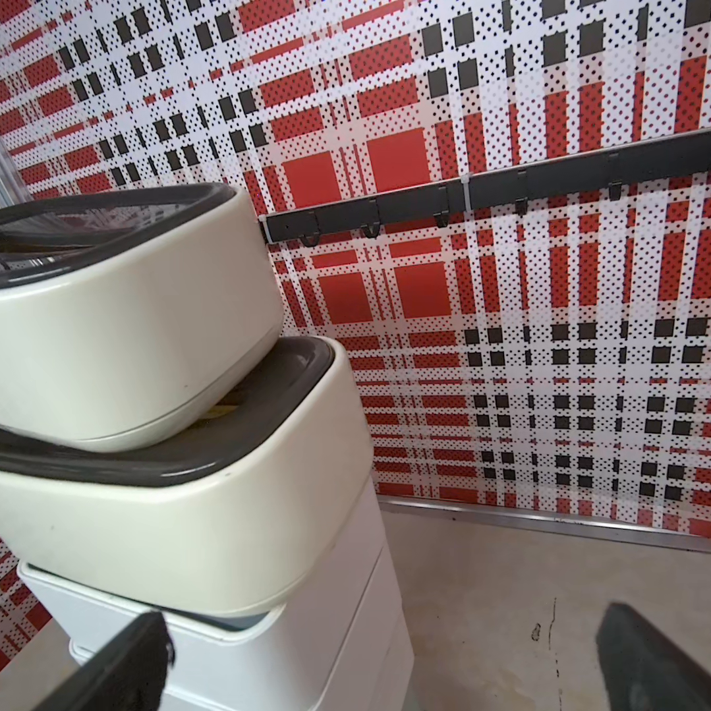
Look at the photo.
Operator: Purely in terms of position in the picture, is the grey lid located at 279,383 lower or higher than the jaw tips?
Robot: higher
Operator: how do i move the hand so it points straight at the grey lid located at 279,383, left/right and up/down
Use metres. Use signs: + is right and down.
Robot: [-0.042, -0.004]
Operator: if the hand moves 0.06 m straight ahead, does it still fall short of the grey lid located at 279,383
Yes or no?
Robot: yes
